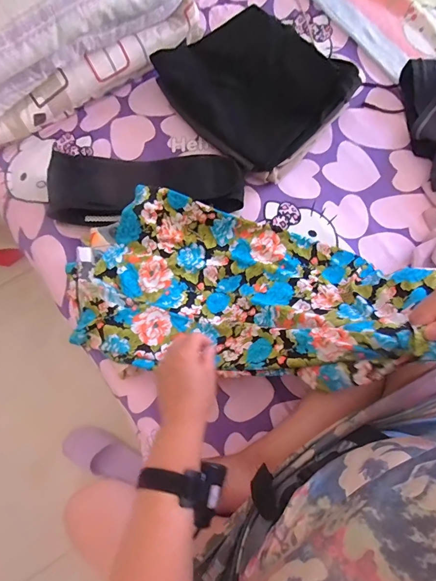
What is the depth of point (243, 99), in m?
0.648
